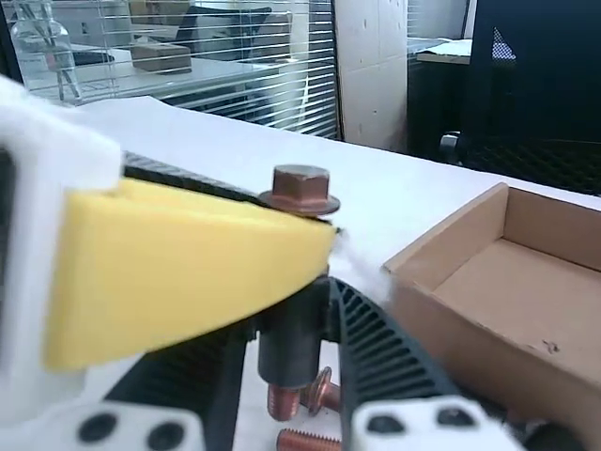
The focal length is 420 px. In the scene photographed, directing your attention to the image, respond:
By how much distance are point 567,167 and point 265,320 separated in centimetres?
68.8

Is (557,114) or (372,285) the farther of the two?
(557,114)

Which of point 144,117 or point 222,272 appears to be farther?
point 144,117

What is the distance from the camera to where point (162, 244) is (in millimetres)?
72

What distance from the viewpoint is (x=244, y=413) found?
0.619ft

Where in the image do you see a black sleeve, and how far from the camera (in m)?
(292, 344), 0.121 m

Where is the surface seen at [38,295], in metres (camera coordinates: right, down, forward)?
(-0.040, 0.010, 0.062)

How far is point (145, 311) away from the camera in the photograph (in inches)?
2.83

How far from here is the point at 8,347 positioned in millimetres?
62

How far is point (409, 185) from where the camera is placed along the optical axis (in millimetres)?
418

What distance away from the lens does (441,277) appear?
0.271m

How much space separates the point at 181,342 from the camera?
0.099 metres

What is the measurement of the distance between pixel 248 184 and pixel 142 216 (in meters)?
0.354

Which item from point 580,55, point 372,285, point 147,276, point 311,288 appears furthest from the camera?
point 580,55

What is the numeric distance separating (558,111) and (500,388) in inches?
23.88

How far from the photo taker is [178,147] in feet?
1.716

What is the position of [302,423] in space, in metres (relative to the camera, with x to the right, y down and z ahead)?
(-0.003, 0.085, 0.183)
